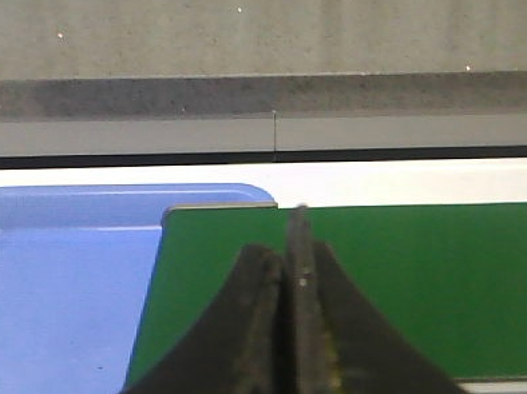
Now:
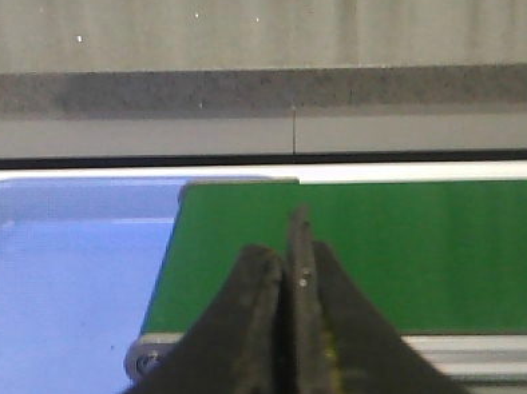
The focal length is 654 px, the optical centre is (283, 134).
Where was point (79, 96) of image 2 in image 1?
[62, 102]
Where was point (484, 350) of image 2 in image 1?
out of view
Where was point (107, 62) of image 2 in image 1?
[89, 66]
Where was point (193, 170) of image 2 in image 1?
[177, 171]
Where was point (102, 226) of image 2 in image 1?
[89, 238]
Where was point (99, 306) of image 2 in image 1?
[88, 329]
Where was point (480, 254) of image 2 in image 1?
[446, 294]
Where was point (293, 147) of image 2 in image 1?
[274, 145]
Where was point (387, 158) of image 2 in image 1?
[366, 157]
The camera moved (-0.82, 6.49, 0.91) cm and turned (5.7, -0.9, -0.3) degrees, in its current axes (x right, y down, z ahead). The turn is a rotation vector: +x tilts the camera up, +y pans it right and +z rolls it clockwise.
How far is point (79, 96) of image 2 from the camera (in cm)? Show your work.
In image 1: (62, 102)
Lens distortion: small
With the camera's turn undone = (62, 102) rotated by (-5.7, 0.9, 0.3) degrees = (73, 166)
Disparity in y = 166 - 96 = 70 px
Pixels from centre = 166 - 134 = 32 px
Depth = (focal length * move down - pixels from centre * move ahead) / disparity = (654 * 6.49 - 32 * 0.91) / 70 = (4244.46 - 29.12) / 70 = 4215.34 / 70 = 60.2 cm
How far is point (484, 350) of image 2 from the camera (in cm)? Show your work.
In image 1: out of view, so can't triangulate
Depth ≈ 29.7 cm
